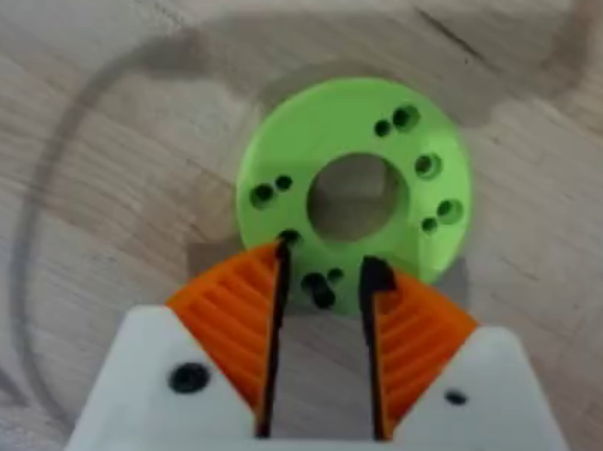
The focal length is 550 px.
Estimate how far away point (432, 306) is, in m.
0.165
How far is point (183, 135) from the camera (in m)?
0.205
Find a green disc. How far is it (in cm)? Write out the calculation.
Position in the image: (345, 114)
Edges: (241, 235), (464, 148)
Size in pixels = √((464 − 241)² + (235 − 148)²) = 239 px
Real size ≈ 8.7 cm
Depth = focal length × real size ÷ size in pixels = 550 × 8.7 ÷ 239 = 20.0 cm
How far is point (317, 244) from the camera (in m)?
0.199
